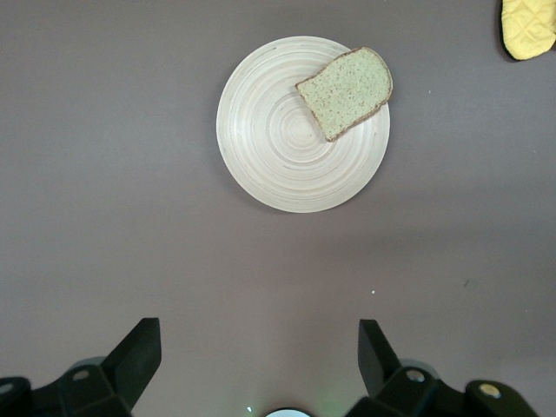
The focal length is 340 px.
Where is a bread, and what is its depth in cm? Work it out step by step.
Location: (350, 89)
Endpoints: (313, 113), (386, 65)
Span in the image = √((386 - 313)² + (113 - 65)²) = 87 px
Real span ≈ 14.2 cm
Distance = focal length × real span / span in the image = 340 × 14.2 / 87 = 55.5 cm
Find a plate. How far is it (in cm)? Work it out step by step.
Location: (276, 152)
Endpoints: (250, 53), (349, 198)
Span in the image = √((349 - 250)² + (198 - 53)²) = 176 px
Real span ≈ 31.1 cm
Distance = focal length × real span / span in the image = 340 × 31.1 / 176 = 60.1 cm
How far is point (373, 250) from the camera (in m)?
0.662
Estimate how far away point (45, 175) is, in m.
0.636
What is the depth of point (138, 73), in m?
0.610
